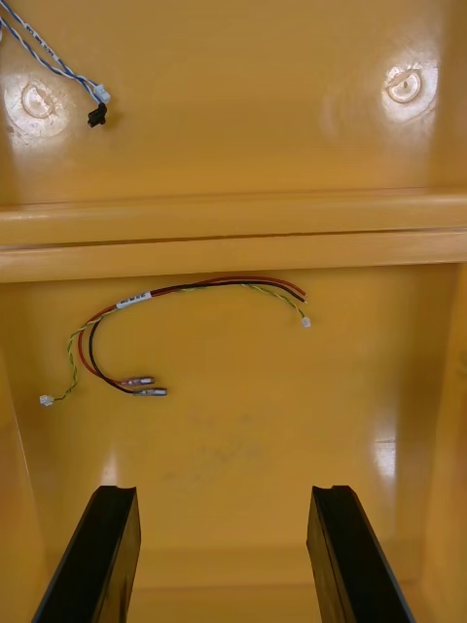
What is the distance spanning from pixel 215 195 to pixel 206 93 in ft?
0.18

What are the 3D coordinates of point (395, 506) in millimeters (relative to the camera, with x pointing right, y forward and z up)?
(131, 293, -151)

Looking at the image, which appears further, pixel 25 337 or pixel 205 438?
pixel 205 438

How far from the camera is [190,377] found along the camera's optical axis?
26.2 centimetres

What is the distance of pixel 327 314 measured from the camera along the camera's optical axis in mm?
251

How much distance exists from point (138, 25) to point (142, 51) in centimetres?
1.2

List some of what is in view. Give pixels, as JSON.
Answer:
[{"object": "binned red-and-yellow cable", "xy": [134, 300]}]

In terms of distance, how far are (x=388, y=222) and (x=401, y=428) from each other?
169 millimetres

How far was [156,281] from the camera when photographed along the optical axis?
0.24 m

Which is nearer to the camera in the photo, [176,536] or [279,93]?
[279,93]

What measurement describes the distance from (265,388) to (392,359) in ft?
0.29

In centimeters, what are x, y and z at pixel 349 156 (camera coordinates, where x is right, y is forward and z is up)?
(7.3, 22.5, 9.1)

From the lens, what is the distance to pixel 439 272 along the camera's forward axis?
24.4 cm

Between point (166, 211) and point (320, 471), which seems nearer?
point (166, 211)

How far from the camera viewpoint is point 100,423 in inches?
10.67

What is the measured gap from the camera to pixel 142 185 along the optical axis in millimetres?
229

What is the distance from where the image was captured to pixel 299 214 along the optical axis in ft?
0.56

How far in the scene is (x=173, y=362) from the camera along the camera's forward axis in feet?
0.85
